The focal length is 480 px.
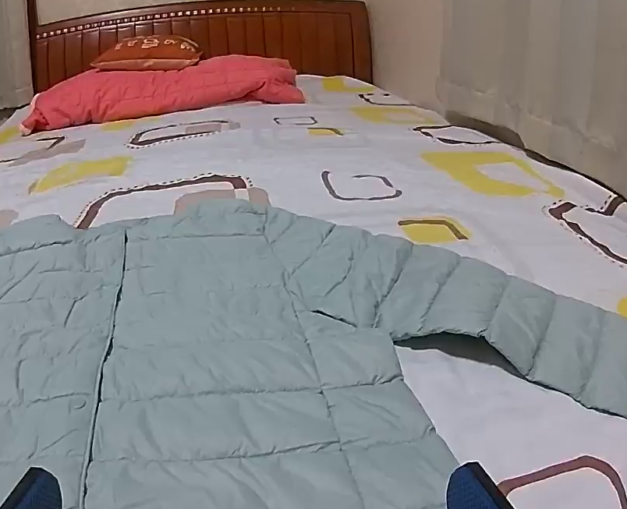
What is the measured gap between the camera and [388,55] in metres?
1.71

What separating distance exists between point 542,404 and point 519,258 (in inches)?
9.40

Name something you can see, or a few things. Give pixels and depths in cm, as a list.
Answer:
- small orange cushion (147,49): 141.1 cm
- reddish wooden headboard (202,32): 171.7 cm

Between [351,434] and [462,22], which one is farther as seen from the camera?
[462,22]

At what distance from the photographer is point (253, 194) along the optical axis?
2.191ft

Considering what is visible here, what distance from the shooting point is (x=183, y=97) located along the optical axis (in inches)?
52.82

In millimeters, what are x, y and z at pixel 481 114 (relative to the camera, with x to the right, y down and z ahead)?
(405, -347, 1080)

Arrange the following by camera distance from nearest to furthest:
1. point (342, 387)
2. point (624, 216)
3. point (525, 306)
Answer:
point (342, 387)
point (525, 306)
point (624, 216)

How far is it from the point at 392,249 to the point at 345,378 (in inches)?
7.59

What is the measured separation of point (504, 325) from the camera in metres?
0.36

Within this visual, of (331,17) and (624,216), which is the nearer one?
(624,216)

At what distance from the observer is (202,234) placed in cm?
50.9

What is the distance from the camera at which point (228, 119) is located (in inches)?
45.86

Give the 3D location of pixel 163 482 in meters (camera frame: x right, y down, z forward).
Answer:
(-0.078, 0.120, 0.225)

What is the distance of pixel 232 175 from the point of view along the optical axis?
74.2cm

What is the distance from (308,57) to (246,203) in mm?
1461

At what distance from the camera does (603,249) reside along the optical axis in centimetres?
55.9

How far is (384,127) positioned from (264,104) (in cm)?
43.7
